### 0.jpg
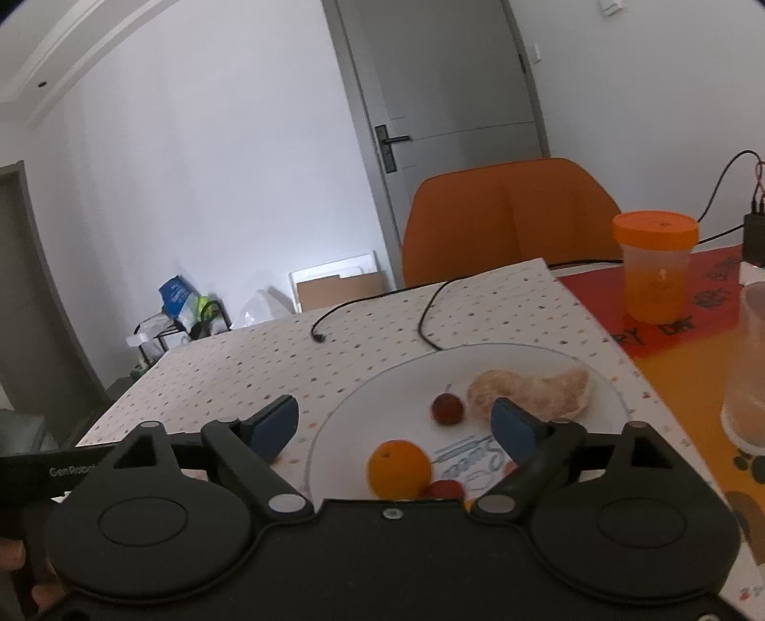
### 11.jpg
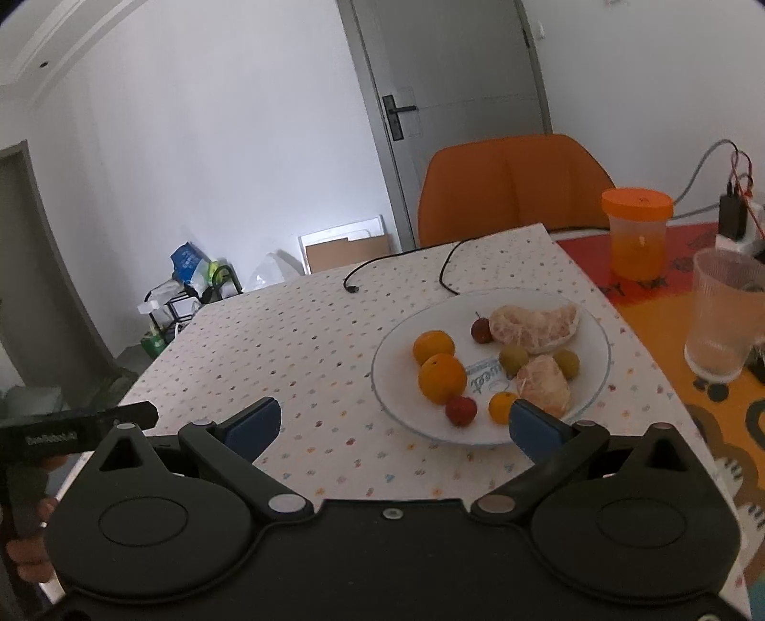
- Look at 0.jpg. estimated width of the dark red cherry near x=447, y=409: 1.0 inches
